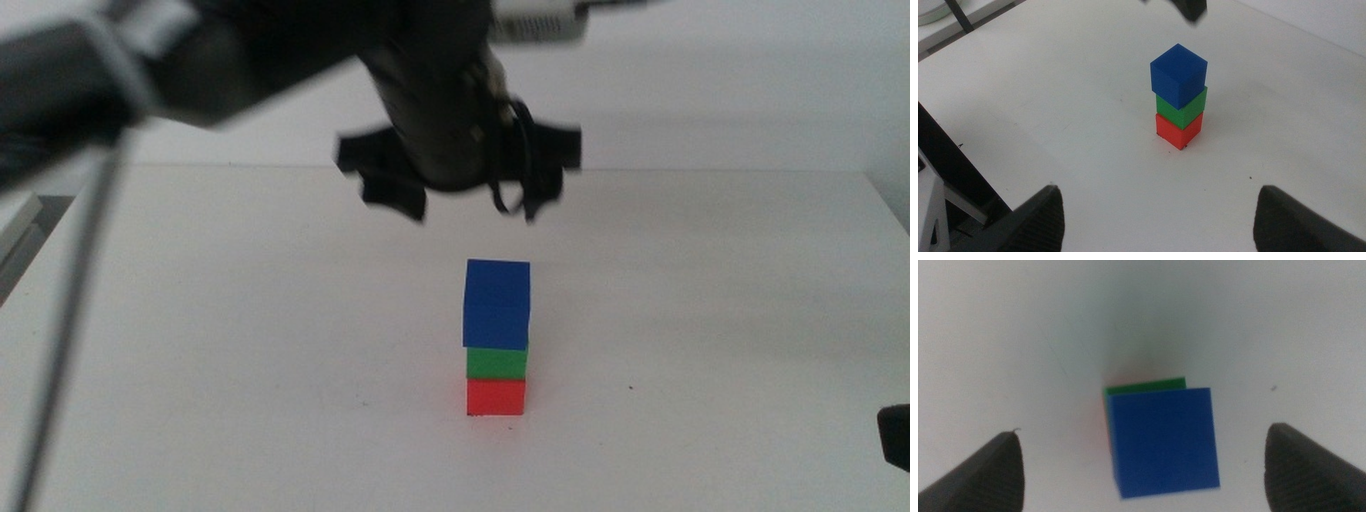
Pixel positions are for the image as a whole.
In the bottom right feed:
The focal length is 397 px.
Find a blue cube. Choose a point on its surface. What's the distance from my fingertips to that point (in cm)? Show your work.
Where the fingertips would meet: pixel (1145, 457), depth ≈ 11.9 cm
Blue cube: pixel (1164, 442), depth ≈ 21.0 cm
Ahead = object depth − fingertip depth = 21.0 − 11.9 = 9.1 cm
Right of the fingertips ≈ 1.3 cm
Down from the fingertips ≈ 1.5 cm
Total distance = √(ahead² + right² + down²) = √(9.1² + 1.3² + 1.5²) = 9.3 cm
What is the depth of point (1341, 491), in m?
0.080
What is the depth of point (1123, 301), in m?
0.328
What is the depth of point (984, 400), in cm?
31.2
